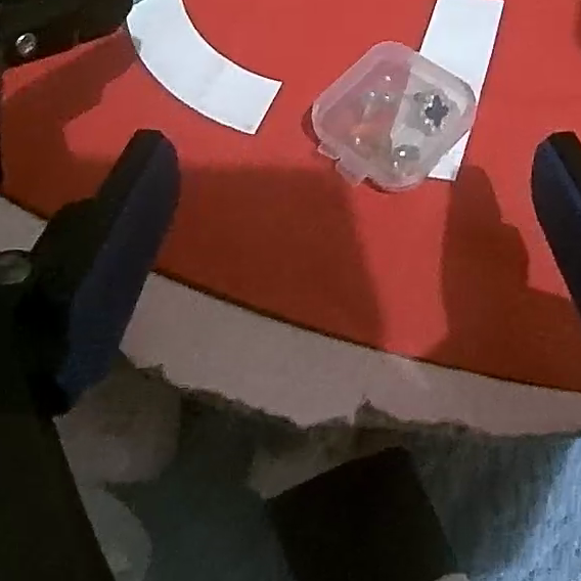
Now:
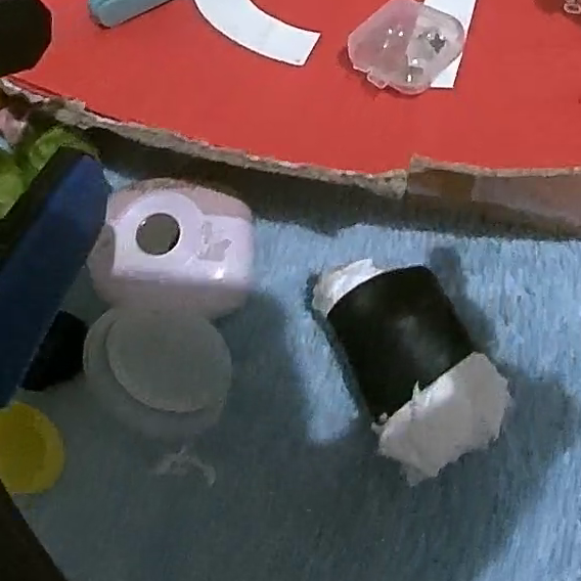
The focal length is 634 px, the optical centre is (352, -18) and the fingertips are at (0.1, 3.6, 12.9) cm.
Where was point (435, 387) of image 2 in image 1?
out of view
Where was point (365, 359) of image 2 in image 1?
[312, 561]
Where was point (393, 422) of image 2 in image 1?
out of view
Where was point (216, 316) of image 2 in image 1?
[127, 491]
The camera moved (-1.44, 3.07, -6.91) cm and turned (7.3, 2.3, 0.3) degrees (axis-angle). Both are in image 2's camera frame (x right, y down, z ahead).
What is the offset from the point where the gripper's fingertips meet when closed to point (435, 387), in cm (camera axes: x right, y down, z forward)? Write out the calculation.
Same point in image 1: out of view, so can't triangulate
Estimated depth ~ 12.8 cm
Right of the camera ~ 2.0 cm
Down from the camera ~ 9.7 cm
From the fingertips = (right, down, depth) - fingertips = (2.0, 9.7, 12.8) - (0.1, 3.6, 12.9) = (1.9, 6.1, -0.1) cm
Would the fingertips close on that exact spot? no
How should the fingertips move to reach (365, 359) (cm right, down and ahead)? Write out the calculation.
Same point in image 1: (312, 561)
Lens distortion: too large to triangulate
Estimated depth ~ 13.8 cm
Right of the camera ~ 0.3 cm
Down from the camera ~ 9.4 cm
From the fingertips = (right, down, depth) - fingertips = (0.3, 9.4, 13.8) - (0.1, 3.6, 12.9) = (0.2, 5.8, 0.9) cm
Would the fingertips close on that exact spot? no
